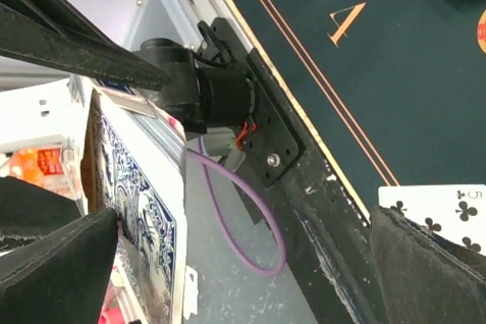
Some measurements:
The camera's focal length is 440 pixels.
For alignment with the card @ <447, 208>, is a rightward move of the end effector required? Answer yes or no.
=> Yes.
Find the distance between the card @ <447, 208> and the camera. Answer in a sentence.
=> It's 32.5 cm away.
